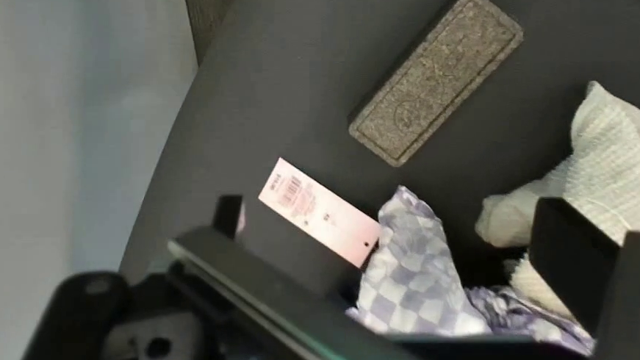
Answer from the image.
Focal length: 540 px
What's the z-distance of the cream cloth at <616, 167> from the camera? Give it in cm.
34.2 centimetres
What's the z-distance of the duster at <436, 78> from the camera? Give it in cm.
38.5 centimetres
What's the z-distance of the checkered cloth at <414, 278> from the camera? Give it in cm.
37.8 centimetres
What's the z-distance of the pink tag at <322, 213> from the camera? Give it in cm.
44.4 centimetres
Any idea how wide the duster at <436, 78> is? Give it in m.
0.051 metres
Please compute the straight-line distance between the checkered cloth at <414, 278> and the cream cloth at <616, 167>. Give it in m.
0.148 metres
